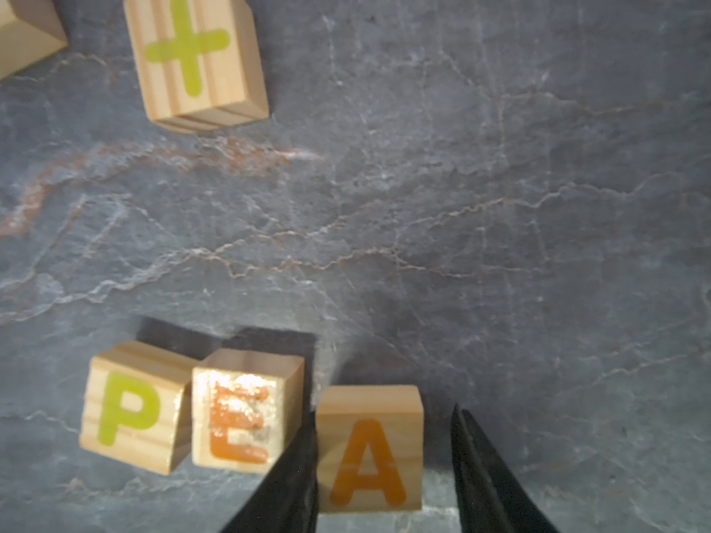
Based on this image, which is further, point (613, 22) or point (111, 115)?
point (111, 115)

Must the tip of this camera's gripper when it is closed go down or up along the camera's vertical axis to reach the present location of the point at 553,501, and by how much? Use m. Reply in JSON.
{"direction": "down", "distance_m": 0.025}

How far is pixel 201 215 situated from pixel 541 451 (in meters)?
0.13

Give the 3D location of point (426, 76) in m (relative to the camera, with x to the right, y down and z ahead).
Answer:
(0.021, -0.053, 0.086)

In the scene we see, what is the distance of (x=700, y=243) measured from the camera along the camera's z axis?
0.08 metres

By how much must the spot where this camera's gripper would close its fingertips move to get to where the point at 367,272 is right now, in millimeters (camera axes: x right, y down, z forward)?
(-6, -47, 1)

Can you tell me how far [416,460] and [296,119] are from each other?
9.8 cm

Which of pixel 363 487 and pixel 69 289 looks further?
pixel 69 289

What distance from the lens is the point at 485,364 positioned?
94 millimetres

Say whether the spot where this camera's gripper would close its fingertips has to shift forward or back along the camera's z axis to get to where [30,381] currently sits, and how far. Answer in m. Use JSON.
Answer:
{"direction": "forward", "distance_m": 0.024}

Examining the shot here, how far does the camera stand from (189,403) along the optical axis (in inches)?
3.92

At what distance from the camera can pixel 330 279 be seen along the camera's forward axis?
0.10m

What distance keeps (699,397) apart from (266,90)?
16.3 cm

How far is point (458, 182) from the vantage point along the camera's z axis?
0.291 ft

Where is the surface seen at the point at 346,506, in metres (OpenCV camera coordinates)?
(-0.002, 0.061, 0.083)

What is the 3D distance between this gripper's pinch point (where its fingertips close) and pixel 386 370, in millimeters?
17

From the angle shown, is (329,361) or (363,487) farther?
(329,361)

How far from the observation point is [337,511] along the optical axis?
3.29 inches

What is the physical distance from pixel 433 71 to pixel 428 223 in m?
0.04

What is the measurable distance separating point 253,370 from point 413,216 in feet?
0.21

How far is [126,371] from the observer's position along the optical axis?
0.10 metres

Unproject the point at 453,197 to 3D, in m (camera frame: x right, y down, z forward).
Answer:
(0.031, -0.020, 0.089)

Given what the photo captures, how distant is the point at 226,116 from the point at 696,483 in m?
0.18

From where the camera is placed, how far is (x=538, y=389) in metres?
0.09

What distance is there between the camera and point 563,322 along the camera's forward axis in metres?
0.09
